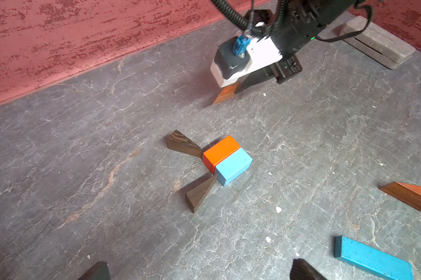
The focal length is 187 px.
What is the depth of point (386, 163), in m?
0.340
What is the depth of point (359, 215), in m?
0.297
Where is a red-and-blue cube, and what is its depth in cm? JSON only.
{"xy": [226, 159], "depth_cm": 30.4}
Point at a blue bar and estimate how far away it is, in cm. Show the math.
Pixel: (372, 261)
Opposite edges: (369, 273), (379, 250)
Size in the image = sqrt((379 - 369)^2 + (273 - 250)^2) = 25 px
True size ≈ 3.3 cm
Distance = focal length * true size / size in the image = 187 * 3.3 / 25 = 24.7 cm
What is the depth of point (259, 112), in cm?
38.9
